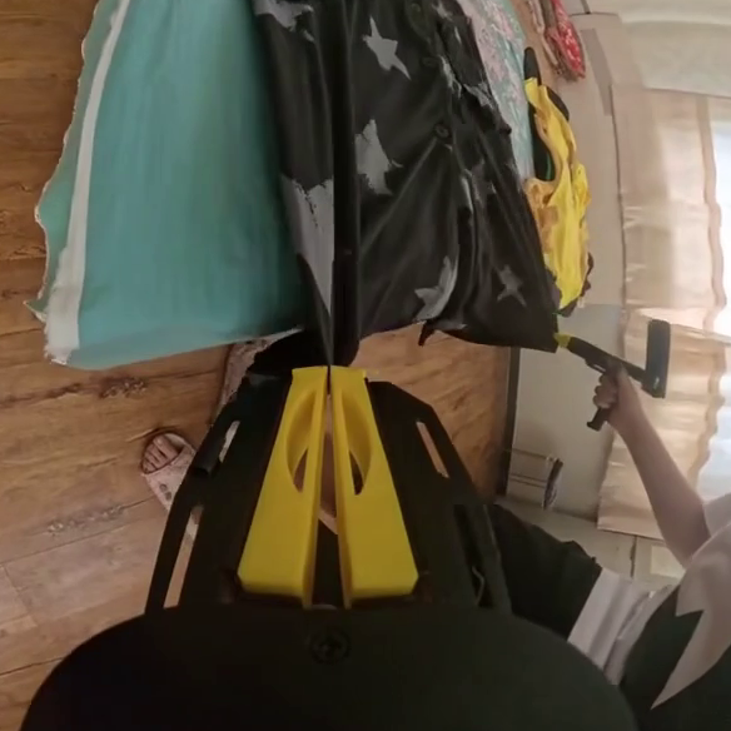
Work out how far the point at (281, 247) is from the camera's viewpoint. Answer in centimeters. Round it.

about 23 centimeters

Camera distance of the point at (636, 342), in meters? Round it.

about 1.88 meters

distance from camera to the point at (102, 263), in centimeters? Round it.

about 16 centimeters

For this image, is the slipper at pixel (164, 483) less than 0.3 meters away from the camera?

no

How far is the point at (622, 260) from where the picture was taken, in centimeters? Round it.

about 181 centimeters

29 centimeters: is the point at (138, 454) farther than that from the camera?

yes

